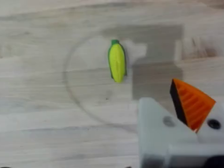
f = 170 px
**What gripper opening do I need for the yellow vegetable at (116,60)? Answer in a sentence.**
The yellow vegetable at (116,60) is approximately 0.038m in width.

**From end to end, how long is the yellow vegetable at (116,60)? Answer in a sentence.**
Lengthwise, the yellow vegetable at (116,60) comes in at around 0.090m.

